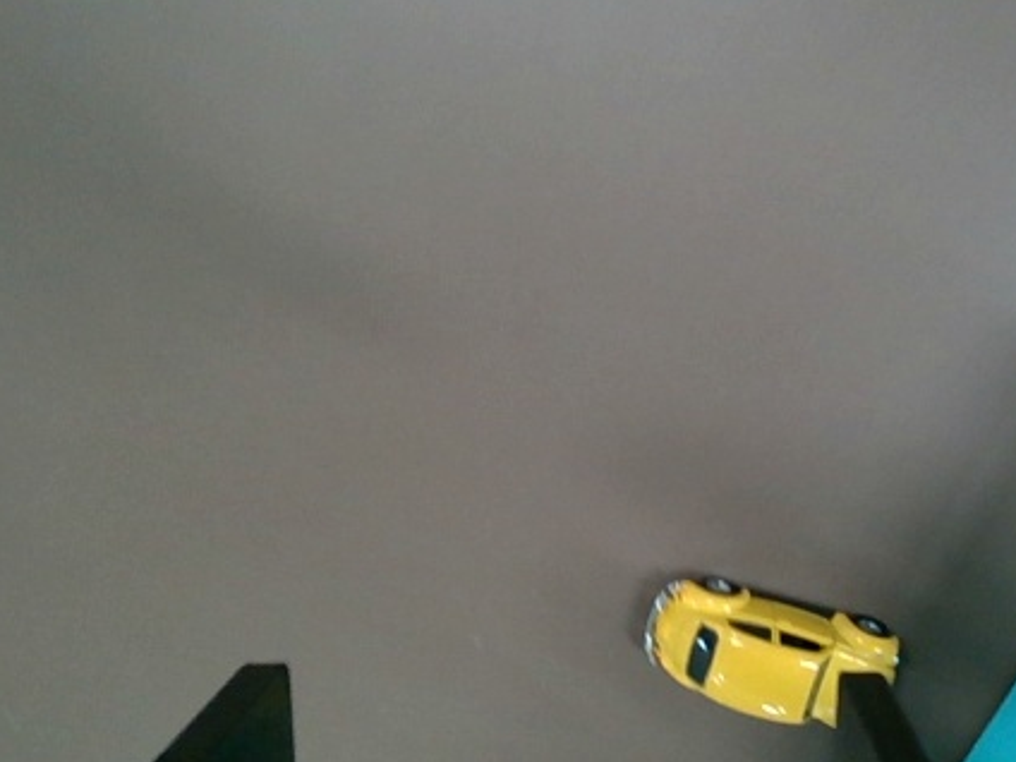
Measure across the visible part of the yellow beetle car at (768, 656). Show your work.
Actual span ≈ 4.9 cm
Edges: (753, 718), (784, 599)
Apparent span = √((784 − 753)² + (718 − 599)²) = 123 px
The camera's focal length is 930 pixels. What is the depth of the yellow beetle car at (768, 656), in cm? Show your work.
Distance from the camera = focal length × actual span / apparent span = 930 × 4.9 / 123 = 37.0 cm
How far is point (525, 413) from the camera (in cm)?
39.5
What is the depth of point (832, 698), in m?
0.380
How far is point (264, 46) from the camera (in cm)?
37.1
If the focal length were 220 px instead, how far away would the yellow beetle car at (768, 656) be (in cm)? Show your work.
Distance from the camera = focal length × actual span / apparent span = 220 × 4.9 / 123 = 8.8 cm
